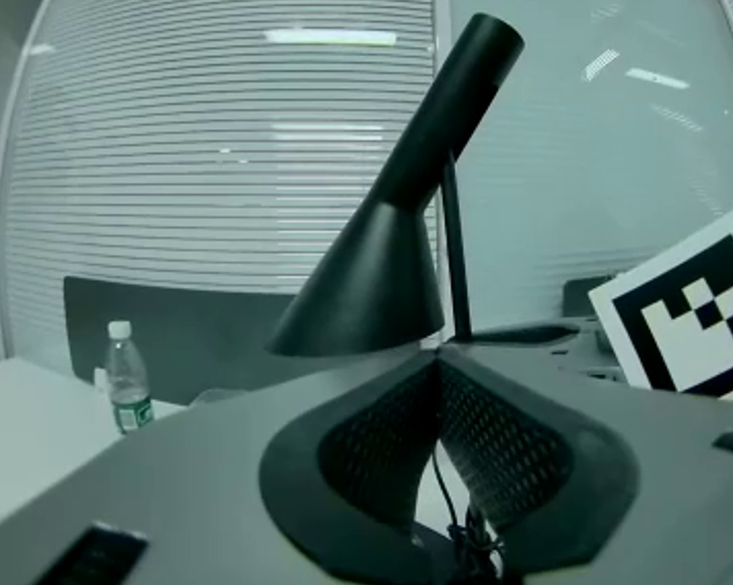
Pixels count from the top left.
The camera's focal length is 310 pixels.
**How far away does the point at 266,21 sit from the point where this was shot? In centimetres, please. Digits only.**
51.9

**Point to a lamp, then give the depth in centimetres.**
379,260, 20.3 centimetres

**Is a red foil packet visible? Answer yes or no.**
no

